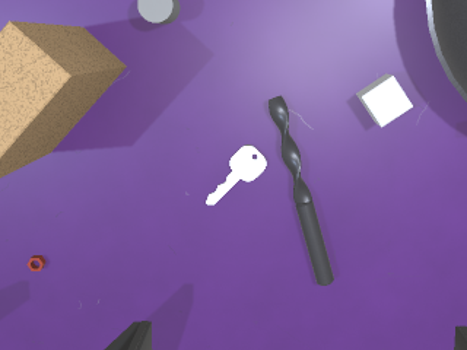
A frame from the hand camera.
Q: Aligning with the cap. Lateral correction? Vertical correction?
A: Left 71 mm, up 93 mm
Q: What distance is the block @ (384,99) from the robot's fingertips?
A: 217 mm
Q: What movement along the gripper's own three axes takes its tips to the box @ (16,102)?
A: Left 124 mm, up 43 mm, forward 130 mm
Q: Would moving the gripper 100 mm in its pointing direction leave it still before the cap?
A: Yes
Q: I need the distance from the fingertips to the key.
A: 227 mm
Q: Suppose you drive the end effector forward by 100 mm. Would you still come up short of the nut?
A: Yes
